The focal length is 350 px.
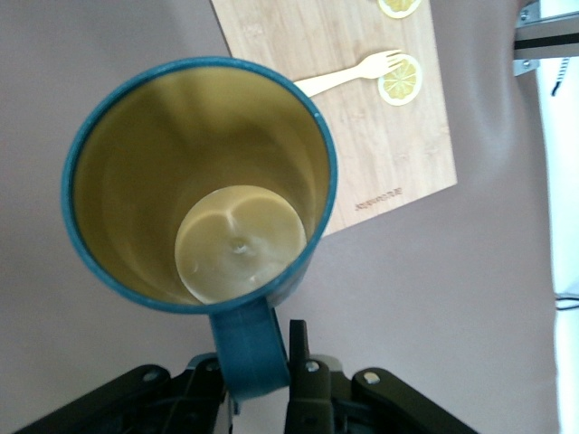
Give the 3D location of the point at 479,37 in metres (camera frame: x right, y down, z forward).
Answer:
(0.238, -0.232, 0.440)

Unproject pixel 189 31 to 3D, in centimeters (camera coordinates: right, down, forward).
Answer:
(-11.5, -21.3, 39.0)

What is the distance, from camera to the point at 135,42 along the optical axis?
0.385 m

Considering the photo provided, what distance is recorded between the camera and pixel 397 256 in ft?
1.815

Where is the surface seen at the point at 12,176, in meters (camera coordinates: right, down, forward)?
(-0.333, -0.052, 0.413)

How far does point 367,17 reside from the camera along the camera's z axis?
1.322 ft

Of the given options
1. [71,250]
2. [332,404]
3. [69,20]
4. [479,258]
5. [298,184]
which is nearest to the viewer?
[332,404]

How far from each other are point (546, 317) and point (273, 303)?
29.85 inches

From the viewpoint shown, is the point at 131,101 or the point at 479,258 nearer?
the point at 131,101

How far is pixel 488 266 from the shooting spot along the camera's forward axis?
0.595 metres

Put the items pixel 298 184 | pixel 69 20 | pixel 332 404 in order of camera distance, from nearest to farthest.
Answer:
1. pixel 332 404
2. pixel 298 184
3. pixel 69 20

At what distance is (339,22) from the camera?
1.310 ft

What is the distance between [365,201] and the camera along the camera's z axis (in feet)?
1.619

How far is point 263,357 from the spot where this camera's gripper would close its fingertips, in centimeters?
6.3

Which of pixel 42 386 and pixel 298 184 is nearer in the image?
pixel 298 184

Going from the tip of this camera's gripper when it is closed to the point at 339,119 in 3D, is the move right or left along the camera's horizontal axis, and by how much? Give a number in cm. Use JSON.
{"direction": "right", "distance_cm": 7.0}

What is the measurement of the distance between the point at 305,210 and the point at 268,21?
315mm

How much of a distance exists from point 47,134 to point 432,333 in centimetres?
66.0

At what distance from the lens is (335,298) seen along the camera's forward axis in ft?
1.848

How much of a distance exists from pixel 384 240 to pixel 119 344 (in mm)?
431

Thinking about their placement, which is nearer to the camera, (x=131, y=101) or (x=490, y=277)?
(x=131, y=101)

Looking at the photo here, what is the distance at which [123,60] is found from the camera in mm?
389

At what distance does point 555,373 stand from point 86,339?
0.907 m

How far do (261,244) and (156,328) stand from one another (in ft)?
1.398

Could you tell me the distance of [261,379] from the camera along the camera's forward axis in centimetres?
10.4

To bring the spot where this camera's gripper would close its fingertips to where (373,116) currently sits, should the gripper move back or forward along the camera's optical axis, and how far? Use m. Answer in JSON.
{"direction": "forward", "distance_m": 0.284}

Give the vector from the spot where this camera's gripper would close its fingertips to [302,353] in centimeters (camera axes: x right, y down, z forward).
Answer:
(1.4, -1.3, -3.5)
